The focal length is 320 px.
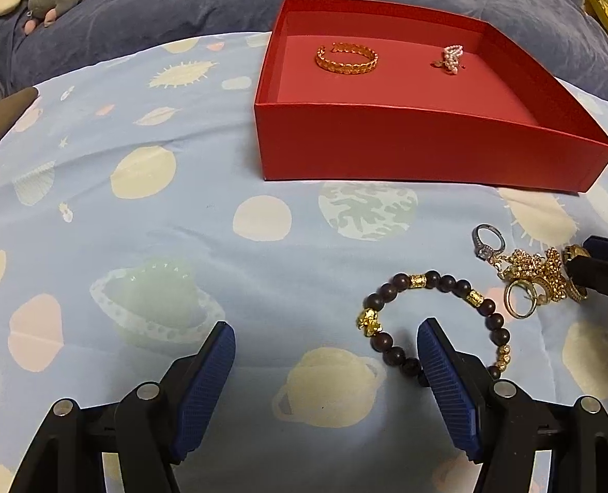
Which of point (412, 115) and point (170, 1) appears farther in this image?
point (170, 1)

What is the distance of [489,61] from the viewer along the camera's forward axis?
0.920ft

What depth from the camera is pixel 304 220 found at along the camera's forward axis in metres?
0.160

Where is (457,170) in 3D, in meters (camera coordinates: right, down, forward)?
(0.088, -0.044, 0.166)

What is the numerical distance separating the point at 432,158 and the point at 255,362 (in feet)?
0.444

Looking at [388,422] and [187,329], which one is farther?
[187,329]

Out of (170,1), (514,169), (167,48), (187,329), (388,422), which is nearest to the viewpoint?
(388,422)

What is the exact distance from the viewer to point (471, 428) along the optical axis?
0.059m

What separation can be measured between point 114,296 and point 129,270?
0.050ft

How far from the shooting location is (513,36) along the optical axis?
585 mm

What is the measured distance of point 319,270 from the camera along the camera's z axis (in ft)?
0.474

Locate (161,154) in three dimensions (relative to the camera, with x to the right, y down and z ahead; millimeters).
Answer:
(-94, -59, 188)

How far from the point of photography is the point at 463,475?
92mm

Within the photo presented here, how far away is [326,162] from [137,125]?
15.2cm

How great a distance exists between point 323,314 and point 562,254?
5.99 inches

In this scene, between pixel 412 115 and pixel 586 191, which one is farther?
pixel 586 191

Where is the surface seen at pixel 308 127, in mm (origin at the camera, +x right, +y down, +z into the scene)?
(2, -56, 145)

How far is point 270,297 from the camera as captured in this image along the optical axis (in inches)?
5.40

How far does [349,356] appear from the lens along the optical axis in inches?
4.84

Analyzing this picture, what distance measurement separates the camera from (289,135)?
14.9 cm

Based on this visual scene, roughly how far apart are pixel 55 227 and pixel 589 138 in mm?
378

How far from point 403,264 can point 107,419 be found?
136 mm

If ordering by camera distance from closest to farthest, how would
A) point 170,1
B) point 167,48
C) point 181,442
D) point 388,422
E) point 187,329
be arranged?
point 181,442 → point 388,422 → point 187,329 → point 167,48 → point 170,1
